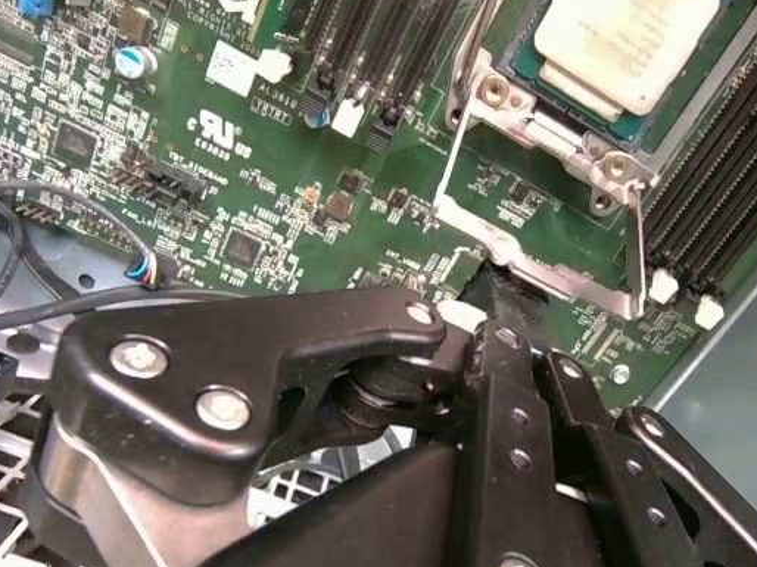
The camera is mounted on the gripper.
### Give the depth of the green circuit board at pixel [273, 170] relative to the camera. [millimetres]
189

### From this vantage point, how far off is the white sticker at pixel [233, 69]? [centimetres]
17.5

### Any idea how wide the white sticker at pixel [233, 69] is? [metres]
0.014

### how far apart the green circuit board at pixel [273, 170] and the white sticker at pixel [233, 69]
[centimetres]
3.1

